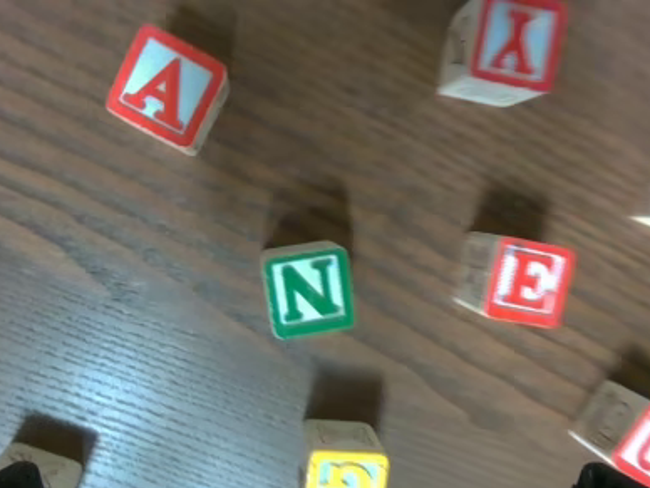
**Question:** Determine the physical width of the green-edged block near 305,269. (Unit: centimetres)
**Answer:** 2.9 centimeters

**Question:** how far away is the yellow-faced cube near 345,480 from the camera in this shot
(Unit: centimetres)
**Answer:** 20.7 centimeters

**Question:** From this vantage point, how far off is the green-edged block near 305,269, in centimetres?
**Answer:** 18.9 centimeters

